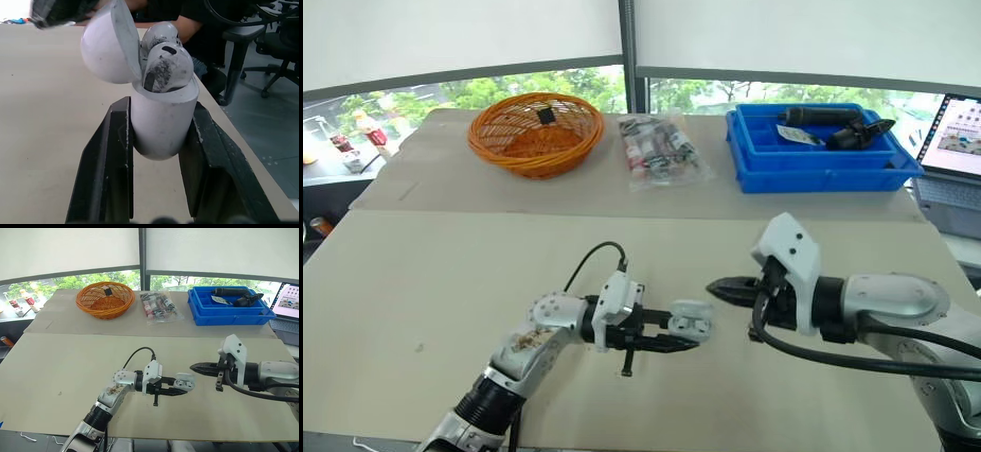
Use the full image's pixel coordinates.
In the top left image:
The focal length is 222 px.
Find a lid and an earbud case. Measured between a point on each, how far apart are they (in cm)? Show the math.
Lid: at (108, 47), depth ≈ 5.7 cm
Earbud case: at (160, 124), depth ≈ 6.4 cm
Gap in the image plane ≈ 2.5 cm
Depth gap = 6.4 − 5.7 = 0.7 cm
Distance = √(gap in the image plane² + depth gap²) = √(2.5² + 0.7²) = 2.6 cm
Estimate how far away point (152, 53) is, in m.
0.065
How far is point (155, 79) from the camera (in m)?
0.061
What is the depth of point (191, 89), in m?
0.064
